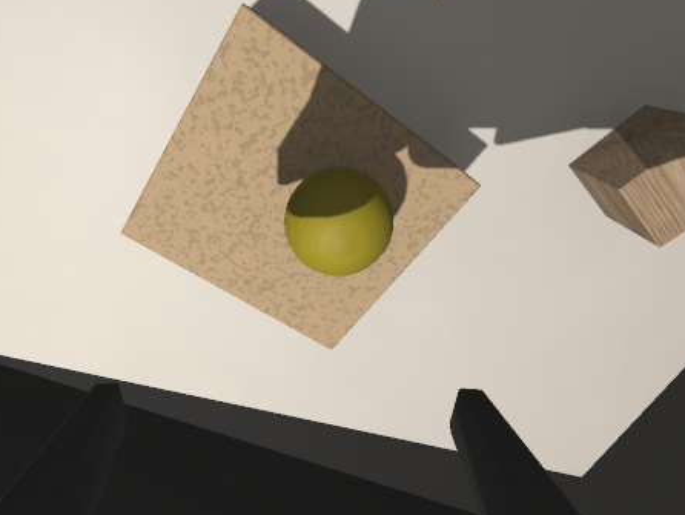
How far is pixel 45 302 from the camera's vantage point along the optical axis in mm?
244

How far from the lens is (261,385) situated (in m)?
0.29

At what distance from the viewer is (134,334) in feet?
0.86

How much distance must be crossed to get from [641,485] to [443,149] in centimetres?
32.7

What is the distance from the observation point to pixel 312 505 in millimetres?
673

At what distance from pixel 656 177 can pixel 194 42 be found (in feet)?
0.68

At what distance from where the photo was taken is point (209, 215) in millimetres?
192

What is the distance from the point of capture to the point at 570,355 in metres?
0.30

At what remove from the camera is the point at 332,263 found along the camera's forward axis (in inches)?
6.43

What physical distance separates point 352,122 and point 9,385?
66.2cm

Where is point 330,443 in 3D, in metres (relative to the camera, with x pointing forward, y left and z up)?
(0.322, 0.010, -0.138)

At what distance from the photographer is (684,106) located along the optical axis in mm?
238

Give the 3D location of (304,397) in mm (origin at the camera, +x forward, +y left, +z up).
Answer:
(298, 27, -96)

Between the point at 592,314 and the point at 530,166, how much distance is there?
10.9cm
